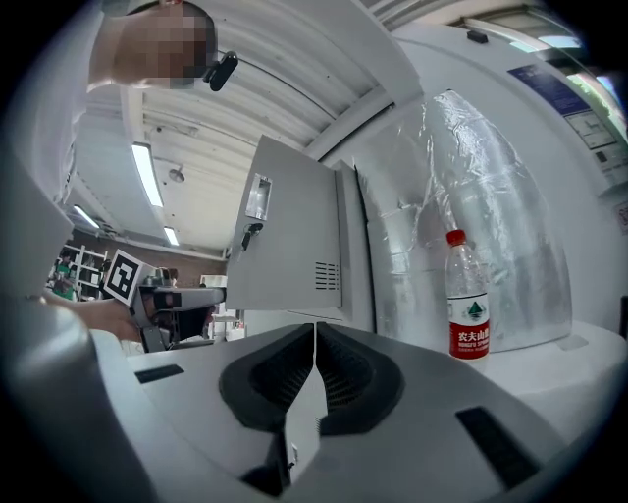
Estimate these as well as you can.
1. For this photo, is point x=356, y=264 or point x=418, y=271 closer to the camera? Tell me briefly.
Point x=418, y=271.
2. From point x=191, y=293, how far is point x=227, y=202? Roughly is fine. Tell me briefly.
The distance is about 263 cm.
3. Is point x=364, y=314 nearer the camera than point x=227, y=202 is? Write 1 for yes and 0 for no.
1
